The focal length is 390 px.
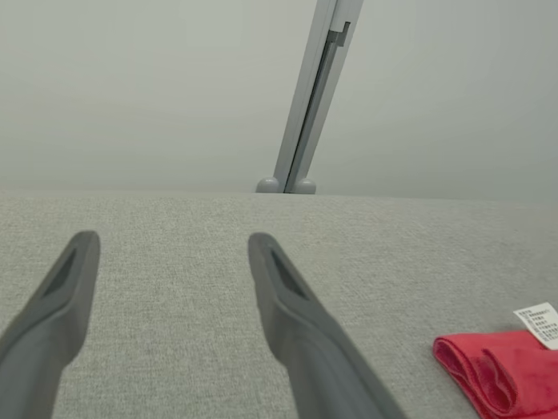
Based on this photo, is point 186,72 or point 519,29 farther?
point 519,29

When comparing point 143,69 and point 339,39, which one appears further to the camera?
point 339,39

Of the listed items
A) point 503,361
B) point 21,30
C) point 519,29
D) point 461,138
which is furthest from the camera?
point 461,138

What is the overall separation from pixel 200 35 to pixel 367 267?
1.383 ft

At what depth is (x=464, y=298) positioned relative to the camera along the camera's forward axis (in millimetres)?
303

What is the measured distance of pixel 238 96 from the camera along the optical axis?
2.047 feet

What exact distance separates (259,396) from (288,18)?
0.538 m

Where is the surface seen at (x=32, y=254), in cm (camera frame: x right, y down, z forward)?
(-16.8, 3.1, 24.1)

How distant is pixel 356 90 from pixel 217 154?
0.807ft

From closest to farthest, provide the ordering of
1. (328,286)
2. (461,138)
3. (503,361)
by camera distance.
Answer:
(503,361)
(328,286)
(461,138)

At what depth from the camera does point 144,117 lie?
0.592 m

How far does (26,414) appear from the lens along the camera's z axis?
0.177 feet

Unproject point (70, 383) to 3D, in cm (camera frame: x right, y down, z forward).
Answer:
(-9.8, 8.4, 16.9)

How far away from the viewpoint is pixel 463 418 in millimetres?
214

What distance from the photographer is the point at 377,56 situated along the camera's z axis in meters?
0.663

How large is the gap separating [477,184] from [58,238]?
0.807 metres

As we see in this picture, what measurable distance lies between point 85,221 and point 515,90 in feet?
2.484

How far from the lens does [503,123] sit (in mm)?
799

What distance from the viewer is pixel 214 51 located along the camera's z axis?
0.577m

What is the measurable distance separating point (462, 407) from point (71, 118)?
58.2 cm

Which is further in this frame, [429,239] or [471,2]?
[471,2]

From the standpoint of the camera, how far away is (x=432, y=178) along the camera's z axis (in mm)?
824

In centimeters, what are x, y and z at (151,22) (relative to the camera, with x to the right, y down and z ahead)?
(-17.5, -26.4, 52.8)
